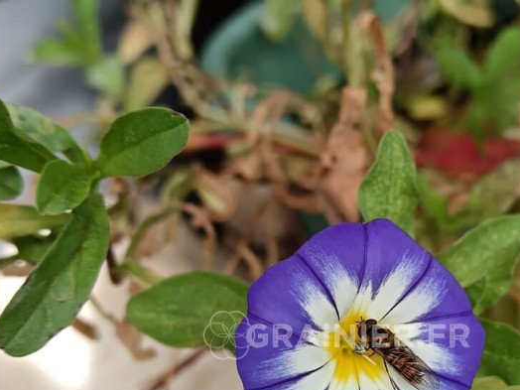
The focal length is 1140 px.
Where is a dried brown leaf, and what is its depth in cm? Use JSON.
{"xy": [344, 159], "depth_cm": 20.3}
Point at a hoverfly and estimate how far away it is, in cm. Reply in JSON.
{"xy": [394, 356], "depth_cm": 15.8}
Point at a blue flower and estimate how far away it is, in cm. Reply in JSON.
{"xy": [336, 358], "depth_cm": 16.2}
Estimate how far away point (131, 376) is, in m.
0.282
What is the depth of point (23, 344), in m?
0.154
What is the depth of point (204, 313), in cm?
16.7
